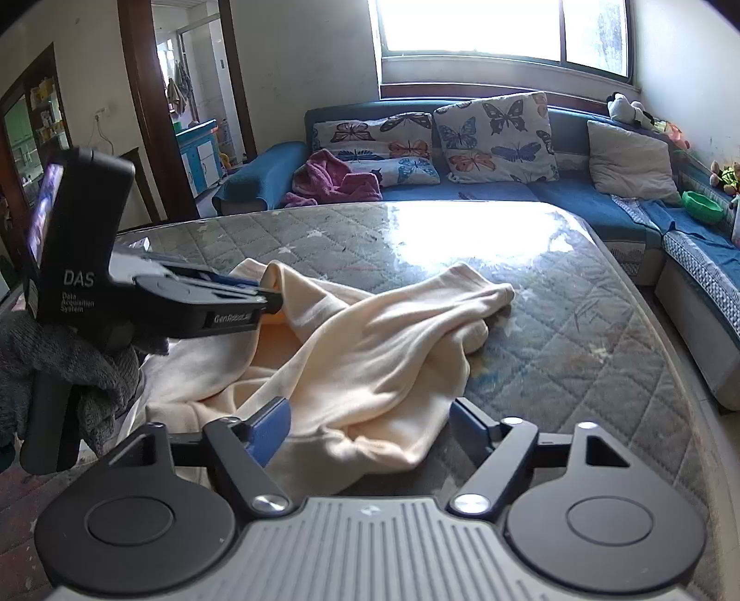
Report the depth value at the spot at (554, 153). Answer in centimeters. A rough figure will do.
142 cm.
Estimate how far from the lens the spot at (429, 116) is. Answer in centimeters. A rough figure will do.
146 cm.
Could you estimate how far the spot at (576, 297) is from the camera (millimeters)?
300 mm.
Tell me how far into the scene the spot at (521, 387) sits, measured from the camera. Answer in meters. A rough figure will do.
0.23 m.
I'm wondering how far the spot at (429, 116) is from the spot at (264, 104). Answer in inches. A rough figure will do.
37 in.
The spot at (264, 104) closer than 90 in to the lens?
Yes.
